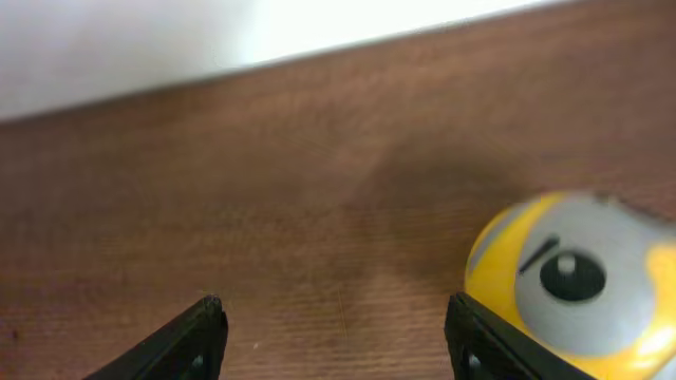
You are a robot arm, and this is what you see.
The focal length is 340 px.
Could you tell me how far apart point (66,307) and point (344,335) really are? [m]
0.142 m.
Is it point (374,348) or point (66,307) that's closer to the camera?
Point (374,348).
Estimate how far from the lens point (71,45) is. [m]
0.160 m.
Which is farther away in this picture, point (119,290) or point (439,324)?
Point (119,290).
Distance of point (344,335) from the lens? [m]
0.140 m.
